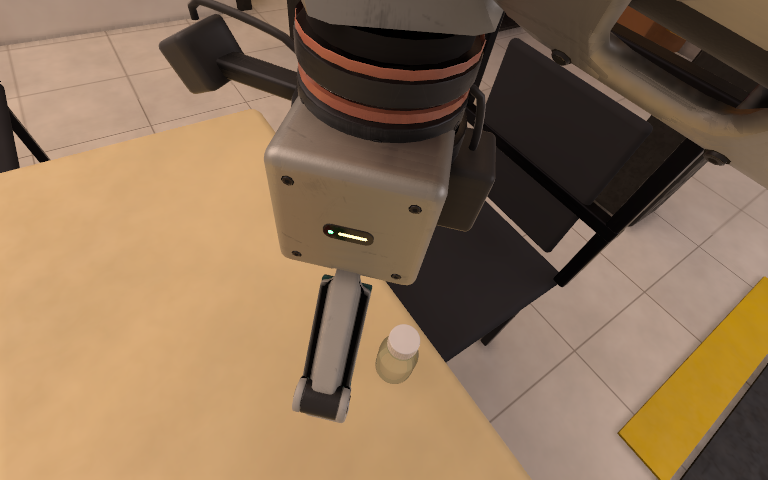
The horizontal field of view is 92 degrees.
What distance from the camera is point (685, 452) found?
3.654 feet

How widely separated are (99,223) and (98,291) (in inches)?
4.38

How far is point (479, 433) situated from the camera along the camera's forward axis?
15.95 inches

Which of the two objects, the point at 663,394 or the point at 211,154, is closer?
the point at 211,154

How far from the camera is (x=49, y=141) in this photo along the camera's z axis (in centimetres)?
158.0

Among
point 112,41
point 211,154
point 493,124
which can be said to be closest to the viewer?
point 211,154

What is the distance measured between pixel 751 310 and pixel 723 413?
1.669ft

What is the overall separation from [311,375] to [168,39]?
0.524 feet

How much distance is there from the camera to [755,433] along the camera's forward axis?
117.0 cm

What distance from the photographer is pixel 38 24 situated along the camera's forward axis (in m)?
1.959

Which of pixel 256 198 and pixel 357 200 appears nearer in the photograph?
pixel 357 200

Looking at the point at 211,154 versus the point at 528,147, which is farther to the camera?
the point at 528,147

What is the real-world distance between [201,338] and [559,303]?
130.2 cm

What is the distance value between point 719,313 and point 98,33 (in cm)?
335.3

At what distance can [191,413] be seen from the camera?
1.263 feet

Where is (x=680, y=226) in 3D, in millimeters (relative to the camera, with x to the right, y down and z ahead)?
(1374, -63, 1713)

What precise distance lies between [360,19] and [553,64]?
28.10 inches

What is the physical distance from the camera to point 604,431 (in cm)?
113.5

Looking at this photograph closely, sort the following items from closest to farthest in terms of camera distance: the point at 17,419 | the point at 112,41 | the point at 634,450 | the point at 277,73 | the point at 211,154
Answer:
the point at 277,73 < the point at 17,419 < the point at 211,154 < the point at 634,450 < the point at 112,41

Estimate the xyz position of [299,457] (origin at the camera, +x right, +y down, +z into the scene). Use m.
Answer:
(-0.085, 0.219, 0.373)

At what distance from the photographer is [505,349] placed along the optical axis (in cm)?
125.6

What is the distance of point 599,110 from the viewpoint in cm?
63.9

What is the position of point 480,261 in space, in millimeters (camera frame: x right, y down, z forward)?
(233, 52, 892)
